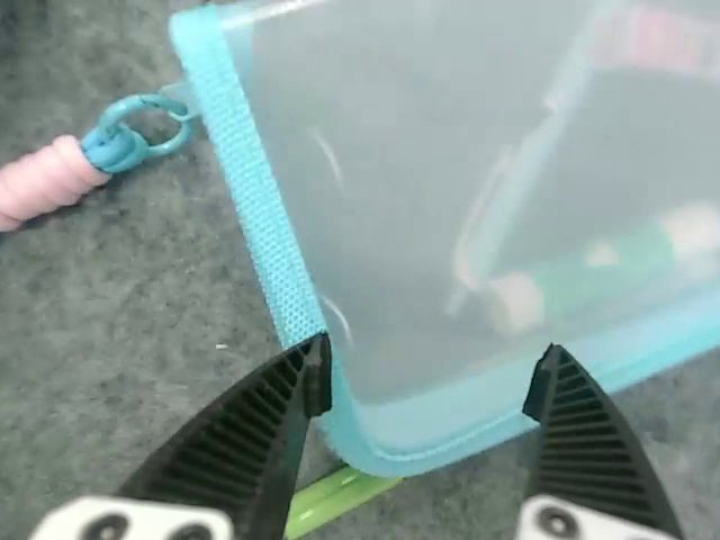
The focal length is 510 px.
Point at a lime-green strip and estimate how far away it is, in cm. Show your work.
Location: (339, 495)
Endpoints: (327, 476), (347, 512)
Size in pixels = √((347 − 327)² + (512 − 476)²) = 41 px
Actual size ≈ 1.3 cm
Distance from the camera = focal length × actual size / size in pixels = 510 × 1.3 / 41 = 16.2 cm
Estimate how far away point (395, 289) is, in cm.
16.2
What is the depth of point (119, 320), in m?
0.15
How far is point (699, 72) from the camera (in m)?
0.18
